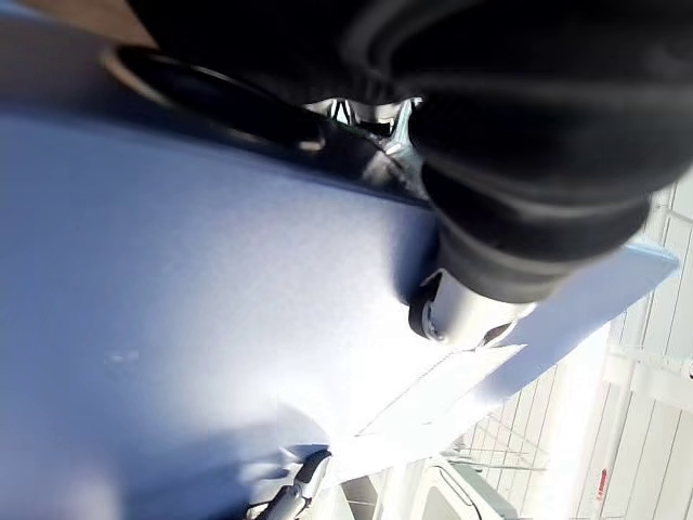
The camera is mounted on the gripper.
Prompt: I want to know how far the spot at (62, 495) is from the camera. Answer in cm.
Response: It's about 11.2 cm away.

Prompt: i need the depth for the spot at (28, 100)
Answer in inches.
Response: About 1.7 in.

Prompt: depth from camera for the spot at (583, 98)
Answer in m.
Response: 0.043 m.

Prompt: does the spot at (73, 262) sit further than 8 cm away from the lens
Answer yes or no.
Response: no

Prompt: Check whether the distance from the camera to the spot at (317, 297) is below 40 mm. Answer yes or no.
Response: no

